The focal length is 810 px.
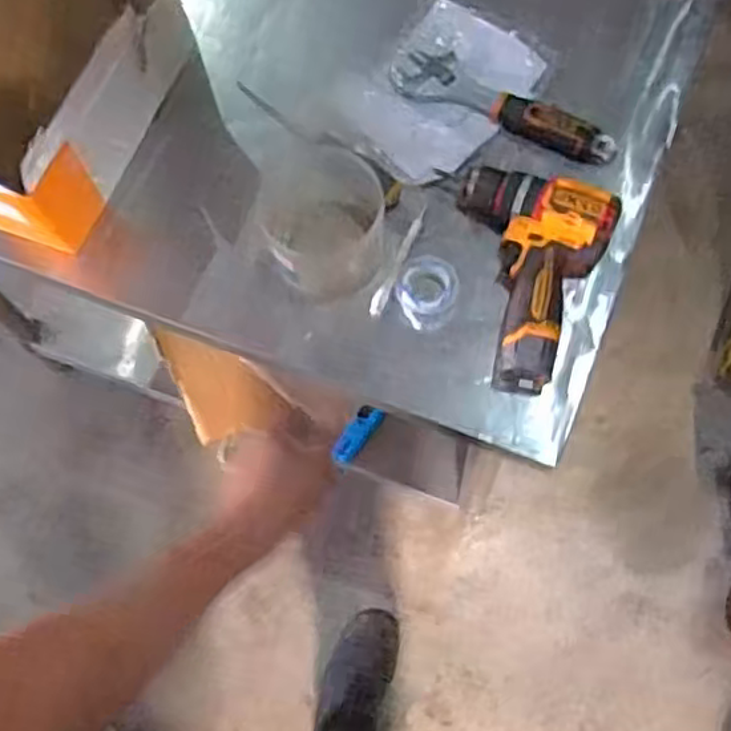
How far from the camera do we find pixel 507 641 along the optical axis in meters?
1.377

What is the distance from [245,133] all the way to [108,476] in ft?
2.847

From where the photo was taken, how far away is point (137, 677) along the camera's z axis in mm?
464

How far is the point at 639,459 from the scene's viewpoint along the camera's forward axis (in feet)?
4.756

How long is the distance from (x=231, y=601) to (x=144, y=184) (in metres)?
0.785

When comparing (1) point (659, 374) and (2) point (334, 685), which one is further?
(1) point (659, 374)

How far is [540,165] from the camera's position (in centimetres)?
86.5

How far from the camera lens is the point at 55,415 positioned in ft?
5.029

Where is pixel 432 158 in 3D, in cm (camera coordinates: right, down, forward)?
(7.2, -21.8, 87.7)

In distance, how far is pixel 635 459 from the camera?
145.0 centimetres

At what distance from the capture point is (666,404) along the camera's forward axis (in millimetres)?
1491

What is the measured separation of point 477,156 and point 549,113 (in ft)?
0.275

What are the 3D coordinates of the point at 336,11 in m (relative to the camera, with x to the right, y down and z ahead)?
(-0.031, -0.407, 0.974)

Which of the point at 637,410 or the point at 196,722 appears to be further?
the point at 637,410

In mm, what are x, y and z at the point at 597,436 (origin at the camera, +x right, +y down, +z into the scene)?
(430, 132, 1472)

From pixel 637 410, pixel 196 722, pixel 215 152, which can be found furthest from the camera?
pixel 637 410

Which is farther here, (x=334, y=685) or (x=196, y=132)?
(x=334, y=685)

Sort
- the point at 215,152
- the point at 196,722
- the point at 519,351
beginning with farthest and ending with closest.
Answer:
the point at 196,722 → the point at 215,152 → the point at 519,351

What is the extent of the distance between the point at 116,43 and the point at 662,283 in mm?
1118

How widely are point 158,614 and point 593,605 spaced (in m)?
1.075

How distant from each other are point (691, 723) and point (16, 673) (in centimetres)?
122.6

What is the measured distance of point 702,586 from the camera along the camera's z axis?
1.370 metres

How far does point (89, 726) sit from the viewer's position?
43.5cm
